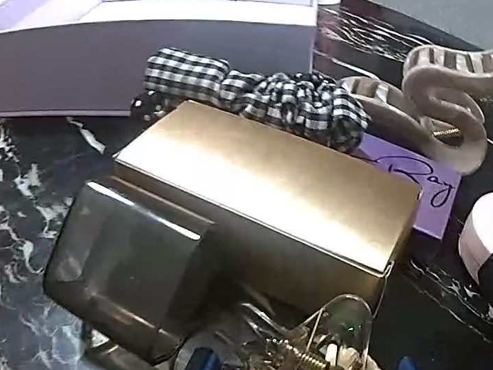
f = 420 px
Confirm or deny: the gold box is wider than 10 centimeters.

No

